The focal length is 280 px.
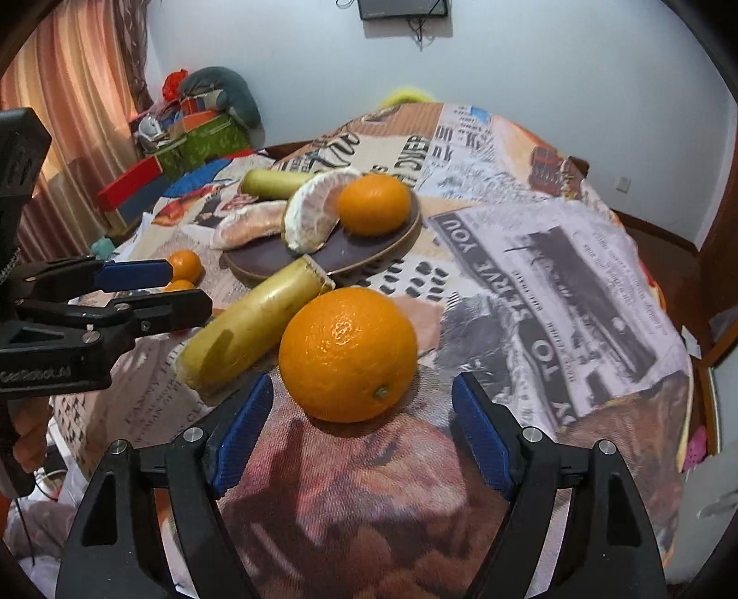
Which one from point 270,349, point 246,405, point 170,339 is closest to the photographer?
point 246,405

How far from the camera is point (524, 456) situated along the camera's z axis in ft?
0.21

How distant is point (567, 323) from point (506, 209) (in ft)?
0.47

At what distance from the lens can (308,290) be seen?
16.3 centimetres

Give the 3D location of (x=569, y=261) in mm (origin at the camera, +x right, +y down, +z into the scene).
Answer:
(194, -41, 212)

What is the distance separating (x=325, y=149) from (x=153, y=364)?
15.95 inches

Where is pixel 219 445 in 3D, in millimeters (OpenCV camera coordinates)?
(-40, 40, 67)

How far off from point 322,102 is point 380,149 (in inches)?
46.55

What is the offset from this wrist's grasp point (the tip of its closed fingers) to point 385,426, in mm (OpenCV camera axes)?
(12, 26, 9)

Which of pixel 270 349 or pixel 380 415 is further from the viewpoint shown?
pixel 270 349

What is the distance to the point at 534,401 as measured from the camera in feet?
0.45

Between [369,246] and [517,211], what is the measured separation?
6.59 inches

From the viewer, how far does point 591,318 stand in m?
0.18

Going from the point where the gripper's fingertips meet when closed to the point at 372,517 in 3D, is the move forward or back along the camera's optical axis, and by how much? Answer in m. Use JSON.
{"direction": "back", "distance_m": 0.027}

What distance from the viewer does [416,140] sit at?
419mm

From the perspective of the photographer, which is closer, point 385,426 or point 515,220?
point 385,426

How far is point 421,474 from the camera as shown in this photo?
0.380 feet

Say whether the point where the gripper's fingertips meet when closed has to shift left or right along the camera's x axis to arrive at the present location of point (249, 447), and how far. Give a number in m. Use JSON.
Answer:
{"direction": "left", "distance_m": 0.039}

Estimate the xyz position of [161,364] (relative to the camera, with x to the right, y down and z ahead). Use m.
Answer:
(-0.151, 0.044, 0.175)

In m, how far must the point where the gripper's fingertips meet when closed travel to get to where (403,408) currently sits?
0.03

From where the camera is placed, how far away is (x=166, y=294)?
0.355ft

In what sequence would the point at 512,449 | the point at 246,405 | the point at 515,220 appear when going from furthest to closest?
the point at 515,220, the point at 246,405, the point at 512,449

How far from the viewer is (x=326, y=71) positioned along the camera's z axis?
3.569 ft

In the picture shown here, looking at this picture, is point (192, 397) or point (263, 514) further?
point (192, 397)

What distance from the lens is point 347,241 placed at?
250 millimetres

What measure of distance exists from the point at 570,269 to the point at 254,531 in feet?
0.98

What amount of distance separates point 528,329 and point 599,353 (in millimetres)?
70
